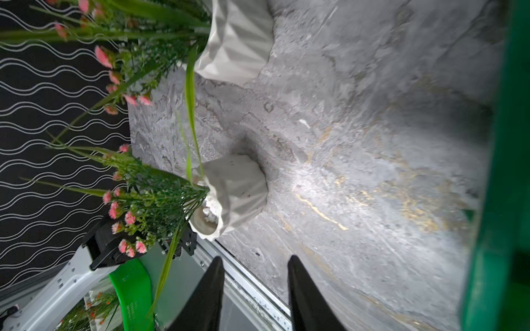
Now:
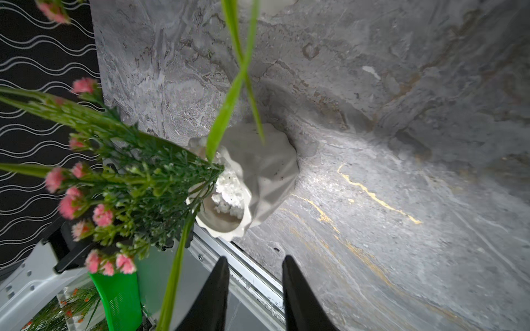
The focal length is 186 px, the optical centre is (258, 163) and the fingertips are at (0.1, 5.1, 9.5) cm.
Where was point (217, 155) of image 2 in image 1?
[200, 181]
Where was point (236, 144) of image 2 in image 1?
[216, 172]
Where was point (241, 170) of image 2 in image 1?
[215, 191]
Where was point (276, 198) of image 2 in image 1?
[245, 211]
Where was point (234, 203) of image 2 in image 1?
[217, 214]
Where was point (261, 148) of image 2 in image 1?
[234, 175]
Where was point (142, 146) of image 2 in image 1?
[153, 177]
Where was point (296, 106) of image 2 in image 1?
[263, 143]
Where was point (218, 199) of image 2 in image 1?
[207, 211]
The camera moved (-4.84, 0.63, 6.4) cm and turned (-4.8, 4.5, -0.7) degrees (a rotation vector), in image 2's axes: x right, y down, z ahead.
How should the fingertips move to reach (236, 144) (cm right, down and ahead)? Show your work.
In image 1: (216, 172)
Lens distortion: small
With the camera's turn undone = (216, 172) rotated by (4.8, -4.5, 0.7) degrees = (200, 156)
Shift in x = 200 - 236 = -36 px
Pixels from centre = 200 - 258 = -58 px
Depth = (focal length × move right - pixels from centre × move ahead) / shift = (186 × (-4.84) - (-58) × 6.4) / (-36) = (-900.24 - (-371.2)) / (-36) = -529.04 / (-36) = 14.7 cm
Right of the camera = (x - centre x) × depth / focal length = (236 - 258) × 14.7 / 186 = -1.7 cm
Down from the camera = (y - centre y) × depth / focal length = (144 - 163) × 14.7 / 186 = -1.5 cm
From the fingertips = (right, down, depth) - fingertips = (-1.7, -1.5, 14.7) - (0.1, 5.1, 9.5) = (-1.8, -6.6, 5.2) cm
Between the fingers? no
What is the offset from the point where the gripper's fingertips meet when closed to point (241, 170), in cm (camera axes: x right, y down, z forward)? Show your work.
In image 1: (215, 191)
Lens distortion: small
With the camera's turn undone = (215, 191) rotated by (4.8, -4.5, 0.7) degrees = (200, 175)
Shift in x = 200 - 241 = -41 px
Pixels from centre = 200 - 258 = -58 px
Depth = (focal length × move right - pixels from centre × move ahead) / shift = (186 × (-4.84) - (-58) × 6.4) / (-41) = (-900.24 - (-371.2)) / (-41) = -529.04 / (-41) = 12.9 cm
Right of the camera = (x - centre x) × depth / focal length = (241 - 258) × 12.9 / 186 = -1.2 cm
Down from the camera = (y - centre y) × depth / focal length = (170 - 163) × 12.9 / 186 = 0.5 cm
From the fingertips = (right, down, depth) - fingertips = (-1.2, 0.5, 12.9) - (0.1, 5.1, 9.5) = (-1.3, -4.6, 3.4) cm
Between the fingers? no
